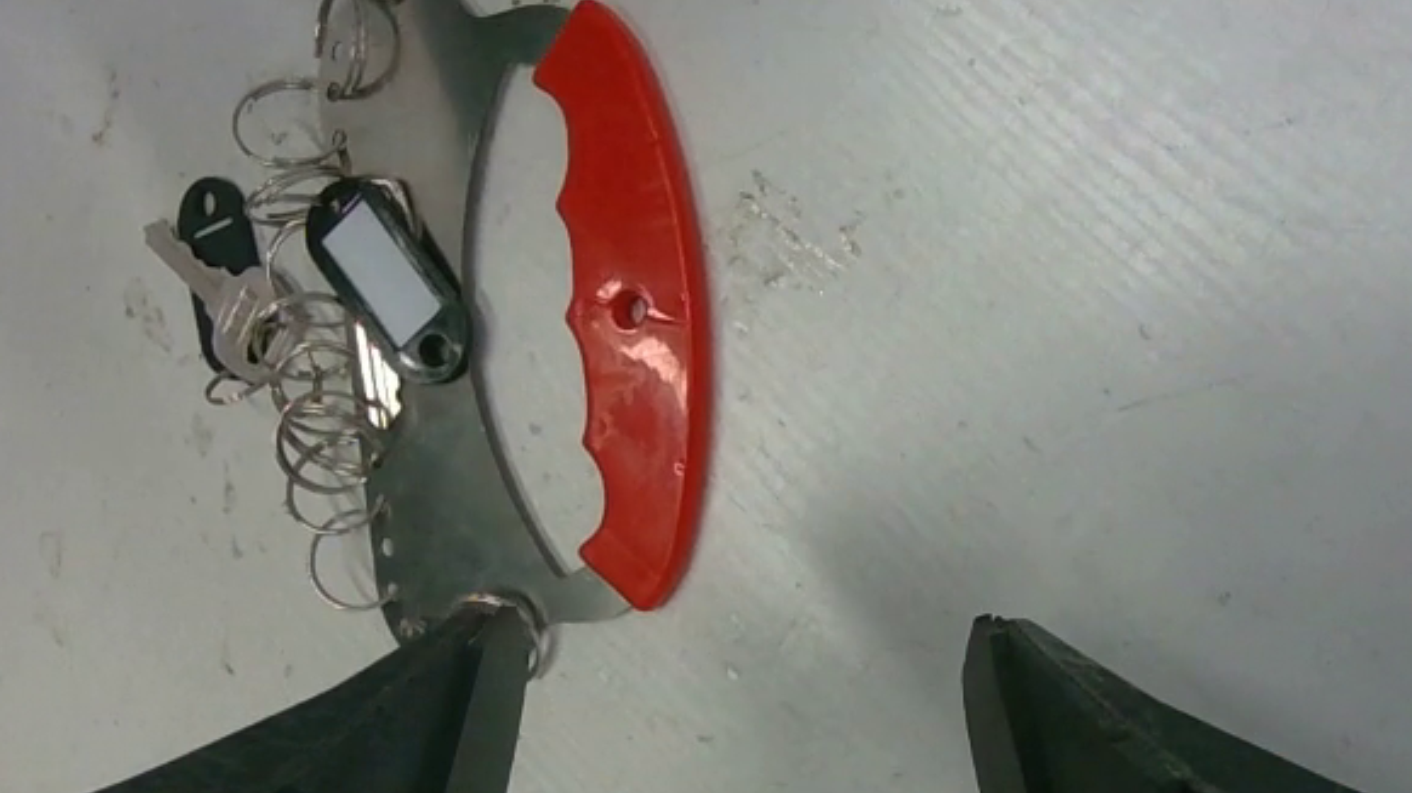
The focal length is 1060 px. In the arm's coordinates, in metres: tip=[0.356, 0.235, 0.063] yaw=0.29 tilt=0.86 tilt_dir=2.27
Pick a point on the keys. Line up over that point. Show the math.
Keys: pixel (202, 280)
Where the gripper would land: (858, 580)
Gap right in the picture ~ -0.168 m
Gap up in the picture ~ 0.062 m
Picture right, in the arm's axes = (cos(yaw), sin(yaw)) = (cos(0.29), sin(0.29)) = (0.958, 0.286)
Picture up, in the arm's axes = (-sin(yaw), cos(yaw)) = (-0.286, 0.958)
Move = gap right * picture right + gap up * picture up = -0.168 * (0.958, 0.286) + 0.062 * (-0.286, 0.958) = (-0.179, 0.011) m
Goal = tip + move = (0.356, 0.235) + (-0.179, 0.011) = (0.177, 0.246) m
Length of the move = sqrt((-0.179)**2 + 0.011**2) = 0.179 m
Lined up before moving (within 0.02 m)? 0.179 >= 0.02, so no
